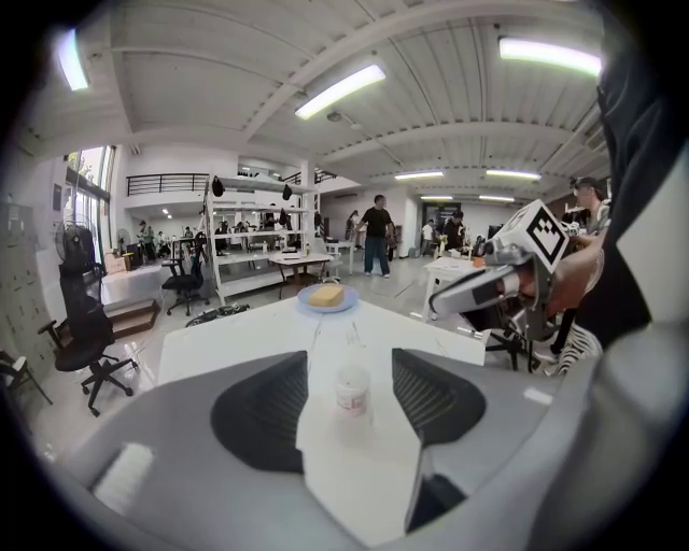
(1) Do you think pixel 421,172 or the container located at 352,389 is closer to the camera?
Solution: the container located at 352,389
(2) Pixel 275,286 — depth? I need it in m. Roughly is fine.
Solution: 2.93m
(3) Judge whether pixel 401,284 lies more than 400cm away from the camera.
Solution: no
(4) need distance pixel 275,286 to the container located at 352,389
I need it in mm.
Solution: 3058mm
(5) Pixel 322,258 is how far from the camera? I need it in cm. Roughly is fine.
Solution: 221cm
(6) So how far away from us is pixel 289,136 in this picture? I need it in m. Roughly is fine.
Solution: 2.47m
